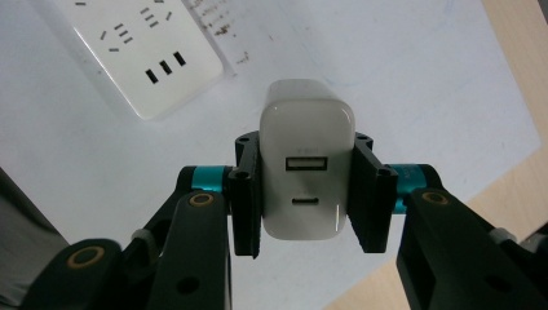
**Question:** Where in the image can you see a white USB charger?
**Answer:** column 306, row 160

